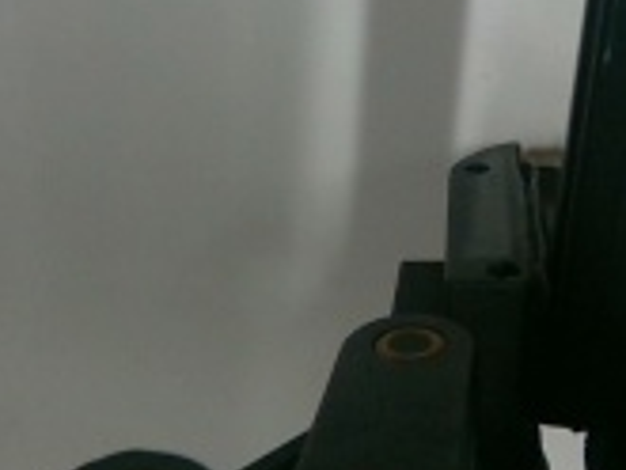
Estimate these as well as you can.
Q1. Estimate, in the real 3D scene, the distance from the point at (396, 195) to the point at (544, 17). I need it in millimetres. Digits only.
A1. 49

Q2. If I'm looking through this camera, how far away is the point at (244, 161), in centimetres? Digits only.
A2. 18.3

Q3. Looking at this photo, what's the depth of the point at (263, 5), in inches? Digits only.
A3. 6.7

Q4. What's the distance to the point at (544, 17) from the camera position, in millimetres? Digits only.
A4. 158

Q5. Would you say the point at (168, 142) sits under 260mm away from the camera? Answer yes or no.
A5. yes

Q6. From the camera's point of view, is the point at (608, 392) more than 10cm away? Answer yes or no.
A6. no

